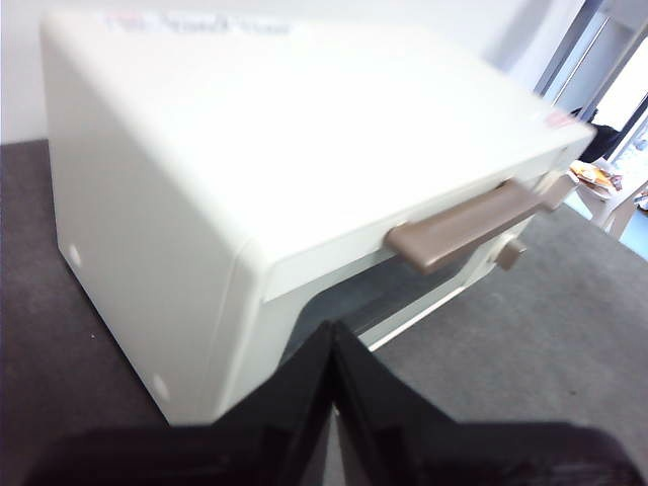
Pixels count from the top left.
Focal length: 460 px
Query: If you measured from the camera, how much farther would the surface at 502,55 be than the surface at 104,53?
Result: Roughly 844 mm.
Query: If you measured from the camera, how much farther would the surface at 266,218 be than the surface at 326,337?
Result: Roughly 64 mm.
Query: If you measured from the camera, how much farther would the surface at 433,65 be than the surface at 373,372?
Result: Roughly 288 mm.
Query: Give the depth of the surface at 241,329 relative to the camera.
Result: Roughly 194 mm.
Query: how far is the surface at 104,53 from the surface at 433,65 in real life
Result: Roughly 257 mm.
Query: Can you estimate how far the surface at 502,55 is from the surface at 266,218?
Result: Roughly 1079 mm.
